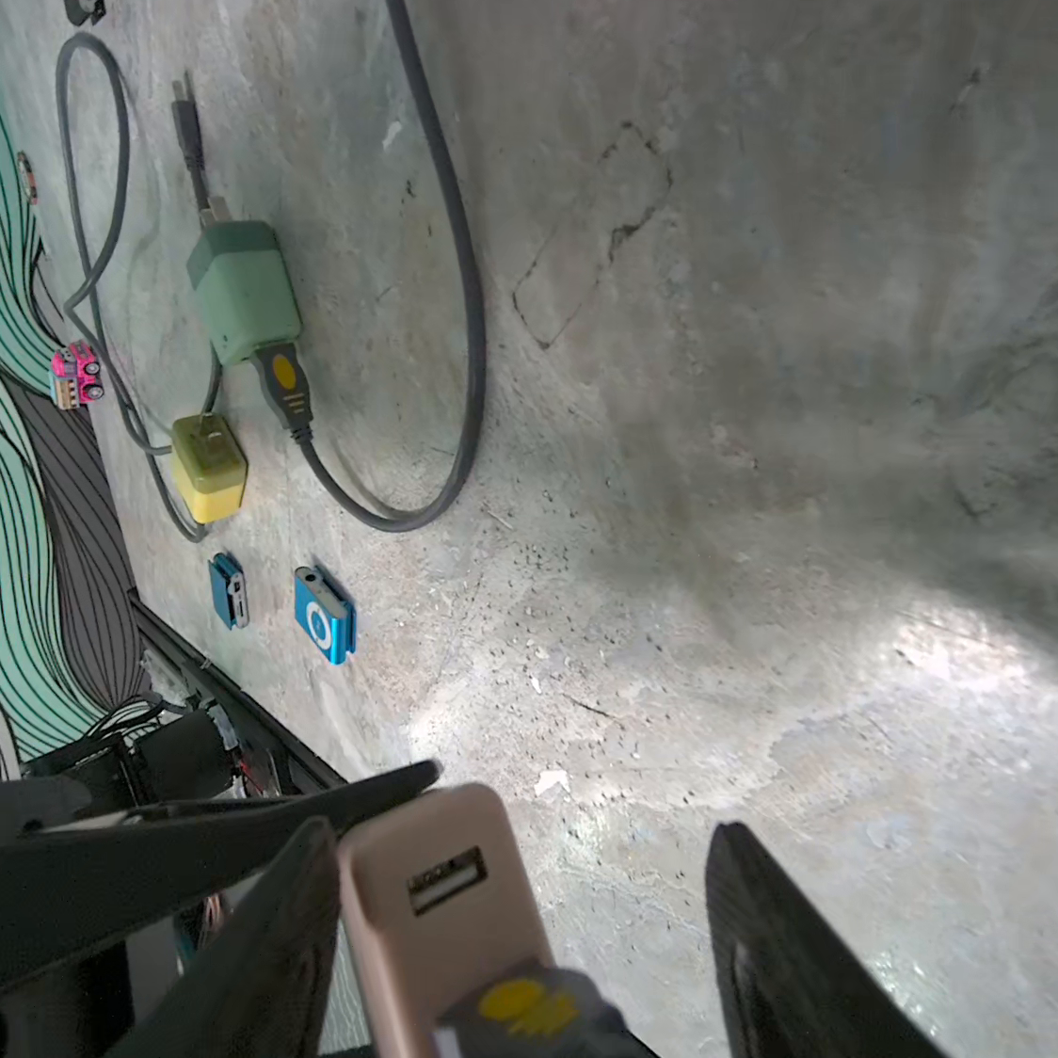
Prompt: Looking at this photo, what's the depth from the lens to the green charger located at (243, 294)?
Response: 25.2 cm

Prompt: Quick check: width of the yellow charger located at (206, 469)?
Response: 4.4 cm

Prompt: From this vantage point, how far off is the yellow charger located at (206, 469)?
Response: 34.4 cm

